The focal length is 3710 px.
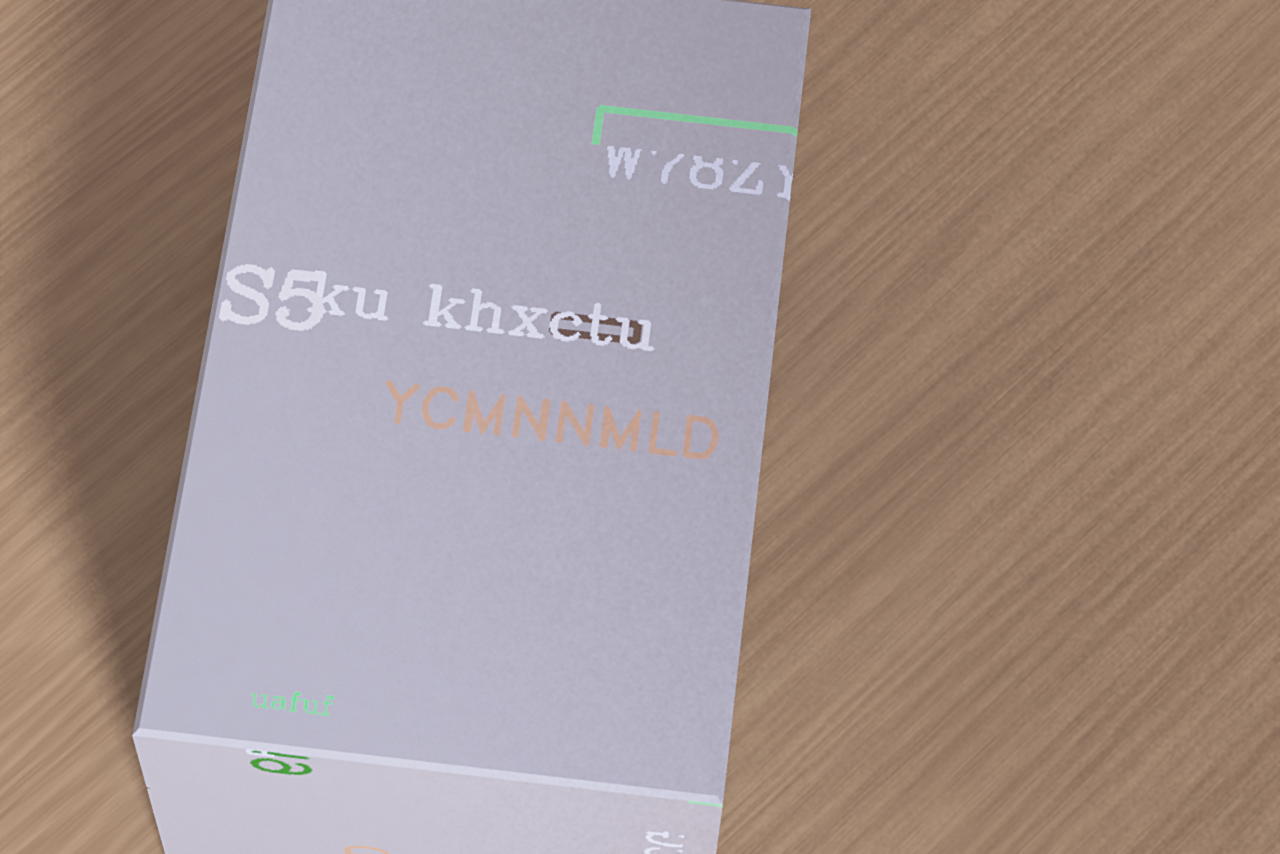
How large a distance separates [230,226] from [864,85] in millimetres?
127

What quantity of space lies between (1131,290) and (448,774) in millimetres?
157

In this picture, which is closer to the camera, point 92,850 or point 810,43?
point 92,850

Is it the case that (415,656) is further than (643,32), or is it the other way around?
(643,32)

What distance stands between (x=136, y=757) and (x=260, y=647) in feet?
0.226

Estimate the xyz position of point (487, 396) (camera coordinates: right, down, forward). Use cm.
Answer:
(-2.0, -0.4, 48.4)

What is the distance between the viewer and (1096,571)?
0.546m

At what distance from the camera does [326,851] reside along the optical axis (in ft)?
1.628

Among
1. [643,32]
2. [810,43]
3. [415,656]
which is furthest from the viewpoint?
[810,43]

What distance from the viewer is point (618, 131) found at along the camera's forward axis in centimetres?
50.2

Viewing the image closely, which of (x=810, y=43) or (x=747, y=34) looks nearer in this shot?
(x=747, y=34)

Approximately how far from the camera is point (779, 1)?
587mm

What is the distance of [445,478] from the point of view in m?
0.479

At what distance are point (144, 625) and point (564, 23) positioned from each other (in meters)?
0.109

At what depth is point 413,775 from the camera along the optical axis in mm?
465

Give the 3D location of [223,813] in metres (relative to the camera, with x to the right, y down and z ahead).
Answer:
(-0.055, 0.051, 0.487)

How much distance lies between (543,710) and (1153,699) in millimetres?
113

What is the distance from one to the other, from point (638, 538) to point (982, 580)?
86 mm

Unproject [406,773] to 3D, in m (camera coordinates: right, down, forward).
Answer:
(-0.029, 0.043, 0.465)

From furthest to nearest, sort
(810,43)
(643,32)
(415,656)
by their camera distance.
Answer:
(810,43) > (643,32) > (415,656)

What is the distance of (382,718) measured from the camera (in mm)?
465

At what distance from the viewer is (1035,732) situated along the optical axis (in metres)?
0.535

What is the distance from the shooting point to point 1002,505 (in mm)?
551
